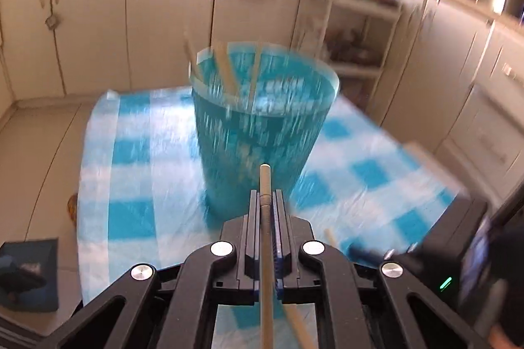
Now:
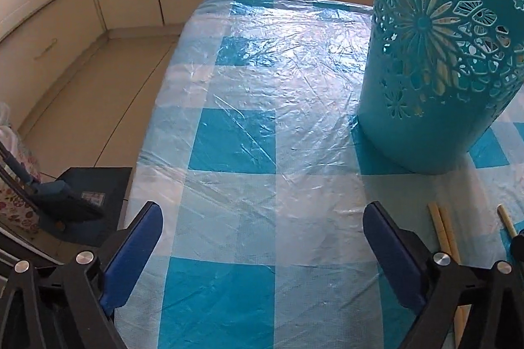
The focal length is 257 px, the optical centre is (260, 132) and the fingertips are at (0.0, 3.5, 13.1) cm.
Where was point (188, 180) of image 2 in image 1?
[109, 248]
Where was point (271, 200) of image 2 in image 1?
[156, 254]
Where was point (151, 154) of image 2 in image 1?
[84, 235]
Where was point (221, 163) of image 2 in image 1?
[125, 235]
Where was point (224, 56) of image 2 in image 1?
[116, 157]
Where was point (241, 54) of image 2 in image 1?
[128, 155]
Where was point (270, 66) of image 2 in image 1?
[148, 161]
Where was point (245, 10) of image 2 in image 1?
[128, 111]
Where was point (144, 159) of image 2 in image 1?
[81, 239]
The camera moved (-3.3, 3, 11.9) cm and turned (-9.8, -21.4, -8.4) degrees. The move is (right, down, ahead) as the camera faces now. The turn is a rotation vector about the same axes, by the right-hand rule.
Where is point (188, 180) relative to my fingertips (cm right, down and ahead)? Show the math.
Same point in image 1: (109, 248)
Lens distortion: too large to triangulate
Depth by eye: about 15.1 cm
Right of the camera: about -4.5 cm
Down from the camera: about 2.9 cm
From the fingertips = (right, down, depth) - fingertips = (-4.5, 2.9, 15.1) - (0.0, 3.5, 13.1) = (-4.5, -0.6, 2.0) cm
Is that point where the fingertips would close? no
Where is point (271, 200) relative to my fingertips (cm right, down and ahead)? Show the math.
Same point in image 1: (156, 254)
Lens distortion: too large to triangulate
Depth by eye: about 14.4 cm
Right of the camera = (x - centre x) * depth / focal length = (271 - 260) * 14.4 / 257 = 0.6 cm
Down from the camera = (y - centre y) * depth / focal length = (200 - 132) * 14.4 / 257 = 3.8 cm
From the fingertips = (right, down, depth) - fingertips = (0.6, 3.8, 14.4) - (0.0, 3.5, 13.1) = (0.6, 0.3, 1.3) cm
Is that point where the fingertips would close? maybe
